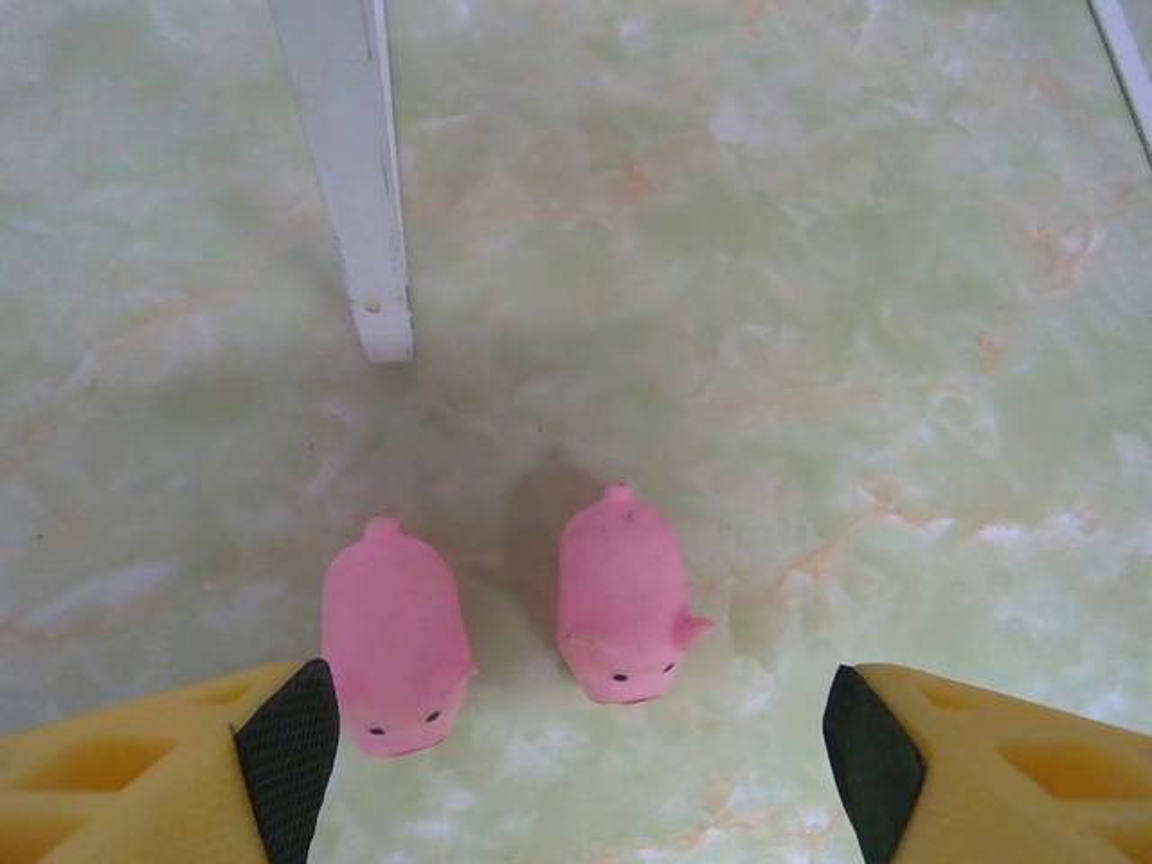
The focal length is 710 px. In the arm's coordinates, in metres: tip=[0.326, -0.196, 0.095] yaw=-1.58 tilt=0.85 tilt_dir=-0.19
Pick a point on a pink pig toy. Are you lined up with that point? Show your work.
Pink pig toy: at (398, 652)
Going straight down, the gripper lands at: (517, 659)
Gap right in the image ≈ -0.027 m
Gap up in the image ≈ 0.001 m
Image right, in the arm's axes = (cos(yaw), sin(yaw)) = (cos(-1.58), sin(-1.58)) = (-0.009, -1.000)
Image up, in the arm's axes = (-sin(yaw), cos(yaw)) = (1.000, -0.009)
Move = gap right × image right + gap up × image up = -0.027 × (-0.009, -1.000) + 0.001 × (1.000, -0.009) = (0.001, 0.027) m
Target = tip + move = (0.326, -0.196) + (0.001, 0.027) = (0.327, -0.169) m
Length of the move = √(0.001² + 0.027²) = 0.027 m
Lined up (within 0.02 m)? 0.027 ≥ 0.02, so no
